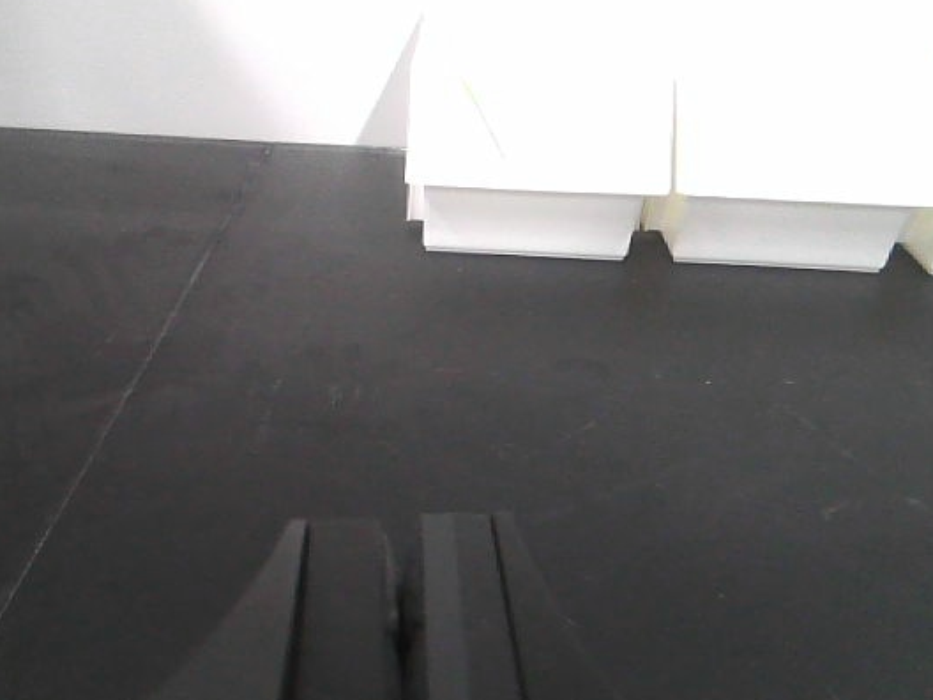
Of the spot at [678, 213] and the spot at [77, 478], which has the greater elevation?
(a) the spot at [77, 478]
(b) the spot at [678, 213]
b
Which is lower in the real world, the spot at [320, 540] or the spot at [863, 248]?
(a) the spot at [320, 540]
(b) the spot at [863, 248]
b
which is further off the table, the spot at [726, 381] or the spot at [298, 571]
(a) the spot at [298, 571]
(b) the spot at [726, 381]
a
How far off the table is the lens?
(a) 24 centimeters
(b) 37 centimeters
a
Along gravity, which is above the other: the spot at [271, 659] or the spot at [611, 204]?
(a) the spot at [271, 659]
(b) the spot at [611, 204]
a
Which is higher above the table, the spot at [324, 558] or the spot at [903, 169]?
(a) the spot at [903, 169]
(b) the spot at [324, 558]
b
